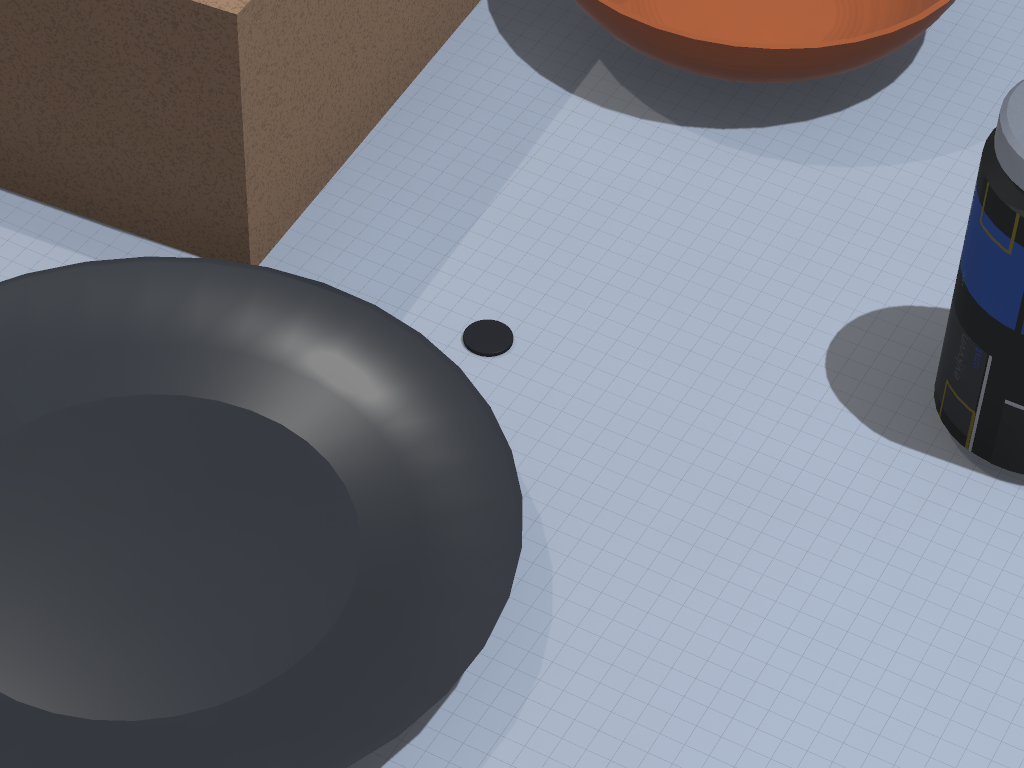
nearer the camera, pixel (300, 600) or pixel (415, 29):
pixel (300, 600)
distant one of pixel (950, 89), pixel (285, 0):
pixel (950, 89)
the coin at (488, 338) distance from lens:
0.930m
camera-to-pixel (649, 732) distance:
0.803m
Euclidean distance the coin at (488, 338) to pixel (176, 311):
0.115m
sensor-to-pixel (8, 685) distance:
0.804m
